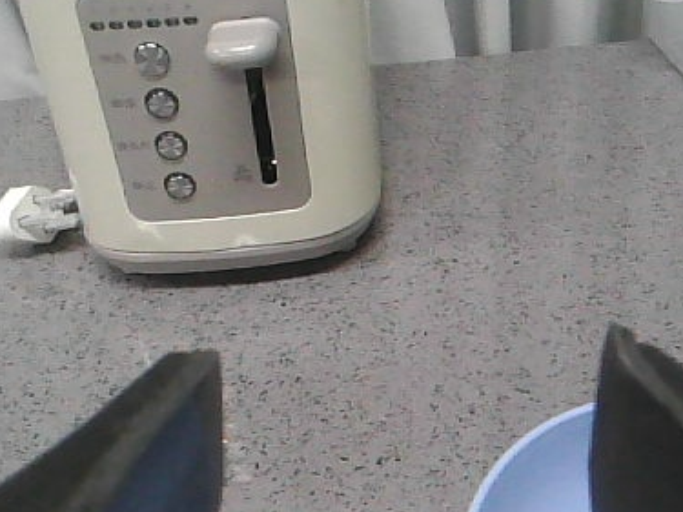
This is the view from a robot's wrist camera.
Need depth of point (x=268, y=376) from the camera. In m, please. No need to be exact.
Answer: It's about 0.40 m away.
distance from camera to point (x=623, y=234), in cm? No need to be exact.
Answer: 45 cm, roughly.
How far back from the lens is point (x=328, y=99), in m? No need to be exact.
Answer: It's about 0.39 m away.
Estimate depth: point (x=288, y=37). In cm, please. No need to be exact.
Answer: The depth is 37 cm.
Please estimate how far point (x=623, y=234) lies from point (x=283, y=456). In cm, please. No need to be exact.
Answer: Straight line: 21 cm.
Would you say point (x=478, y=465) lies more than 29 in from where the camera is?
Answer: no
